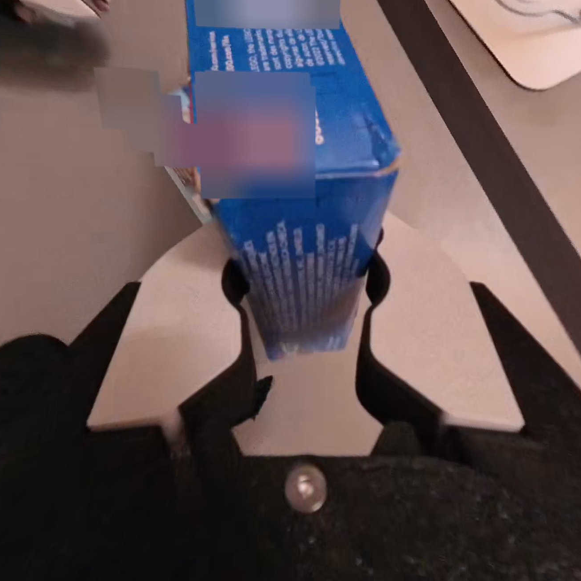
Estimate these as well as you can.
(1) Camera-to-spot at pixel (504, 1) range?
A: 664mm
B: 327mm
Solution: B
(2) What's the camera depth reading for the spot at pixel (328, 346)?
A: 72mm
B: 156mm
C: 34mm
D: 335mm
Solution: B
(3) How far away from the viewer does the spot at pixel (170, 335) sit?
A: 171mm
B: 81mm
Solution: B
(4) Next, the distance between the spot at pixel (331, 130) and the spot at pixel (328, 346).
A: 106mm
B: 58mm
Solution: A
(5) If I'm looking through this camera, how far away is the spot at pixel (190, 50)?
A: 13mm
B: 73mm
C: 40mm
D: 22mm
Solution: B
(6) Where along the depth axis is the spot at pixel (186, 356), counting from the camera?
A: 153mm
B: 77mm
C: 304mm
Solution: B
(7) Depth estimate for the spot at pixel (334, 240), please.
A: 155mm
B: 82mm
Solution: B
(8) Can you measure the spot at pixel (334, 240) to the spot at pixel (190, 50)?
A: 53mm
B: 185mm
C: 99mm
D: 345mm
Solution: A
